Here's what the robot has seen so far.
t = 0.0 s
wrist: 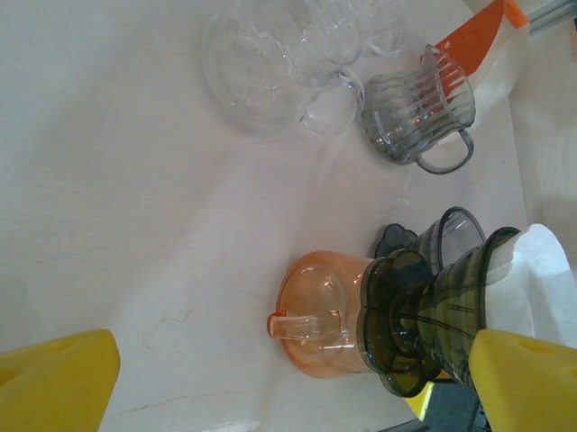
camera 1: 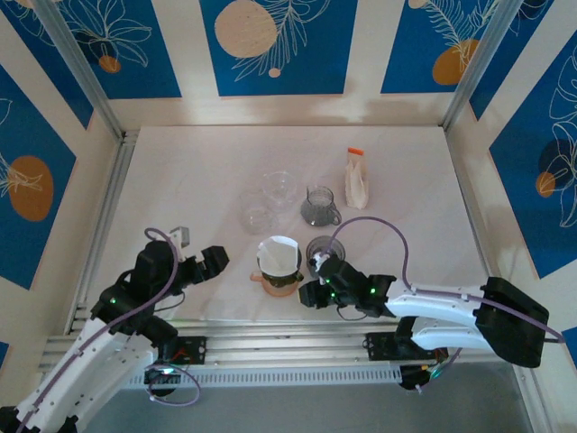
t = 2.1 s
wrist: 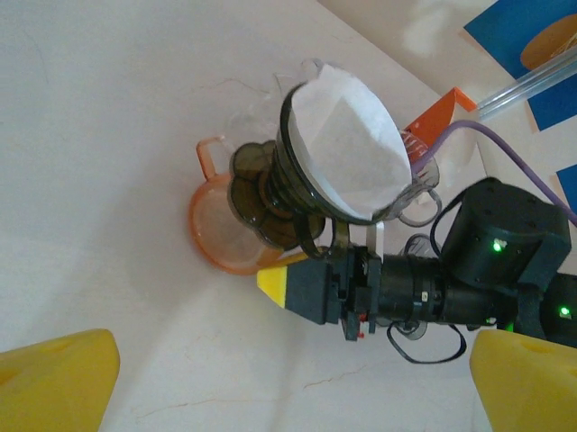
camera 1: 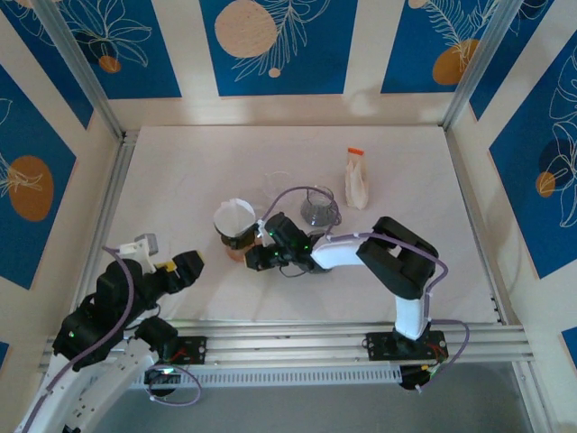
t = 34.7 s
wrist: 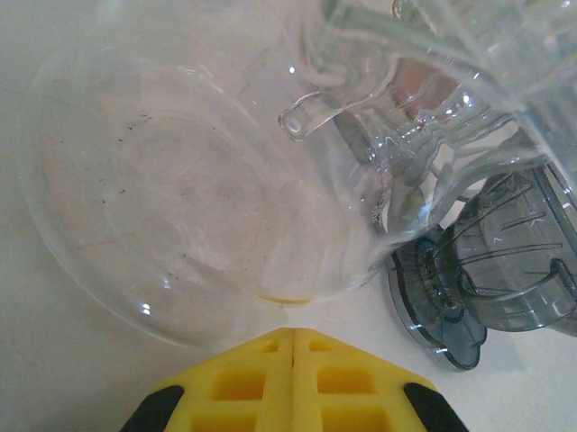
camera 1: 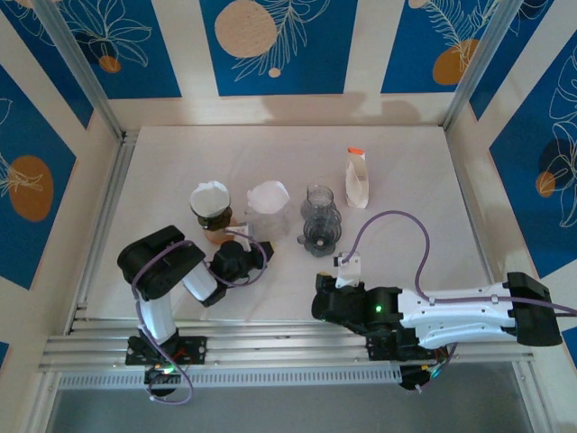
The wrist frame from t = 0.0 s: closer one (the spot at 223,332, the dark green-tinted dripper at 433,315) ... dark green-tinted dripper at 433,315
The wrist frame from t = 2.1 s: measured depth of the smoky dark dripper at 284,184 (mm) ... 226
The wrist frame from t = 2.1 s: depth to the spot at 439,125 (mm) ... 554
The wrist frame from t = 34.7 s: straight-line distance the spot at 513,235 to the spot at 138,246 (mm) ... 141
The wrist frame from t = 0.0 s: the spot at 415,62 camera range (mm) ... 516
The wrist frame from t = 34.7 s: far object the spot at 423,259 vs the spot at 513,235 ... spot at 423,259
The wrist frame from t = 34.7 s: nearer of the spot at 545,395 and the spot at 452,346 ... spot at 452,346
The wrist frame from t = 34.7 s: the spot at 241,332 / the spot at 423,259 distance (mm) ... 121
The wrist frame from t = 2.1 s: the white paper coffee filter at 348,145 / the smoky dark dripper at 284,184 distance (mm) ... 47
